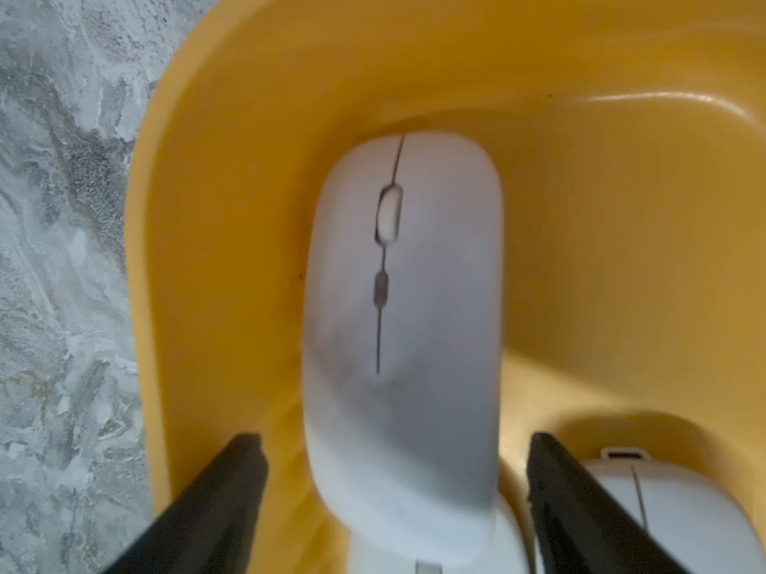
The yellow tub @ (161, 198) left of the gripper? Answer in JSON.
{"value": true}
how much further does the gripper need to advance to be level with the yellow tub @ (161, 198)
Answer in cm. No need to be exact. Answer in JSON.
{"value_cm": 1}
